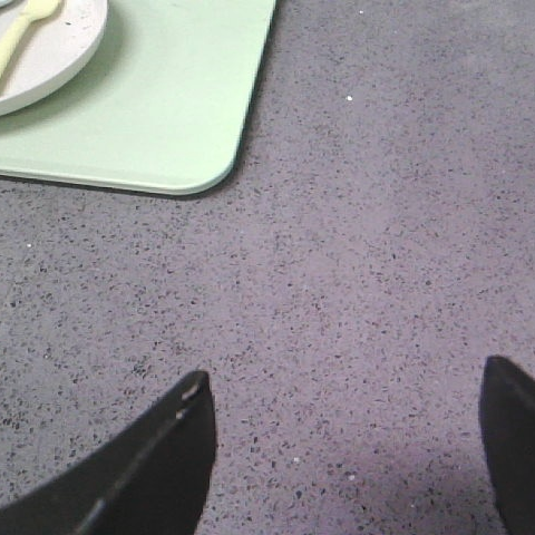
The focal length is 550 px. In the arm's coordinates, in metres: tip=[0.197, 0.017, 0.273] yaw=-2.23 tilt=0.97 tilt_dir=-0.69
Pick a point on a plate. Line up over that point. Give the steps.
Plate: at (57, 47)
Where the gripper would land: (343, 531)
Error right in the picture ≈ -0.211 m
Error up in the picture ≈ 0.328 m
Picture right, in the arm's axes = (cos(yaw), sin(yaw)) = (cos(-2.23), sin(-2.23)) = (-0.612, -0.790)
Picture up, in the arm's axes = (-sin(yaw), cos(yaw)) = (0.790, -0.612)
Move = error right · picture right + error up · picture up = -0.211 · (-0.612, -0.790) + 0.328 · (0.790, -0.612) = (0.388, -0.034) m
Target = tip + move = (0.197, 0.017) + (0.388, -0.034) = (0.585, -0.017) m
Distance to move = √(0.388² + (-0.034)²) = 0.389 m
Lined up already (within 0.02 m)? 0.389 ≥ 0.02, so no
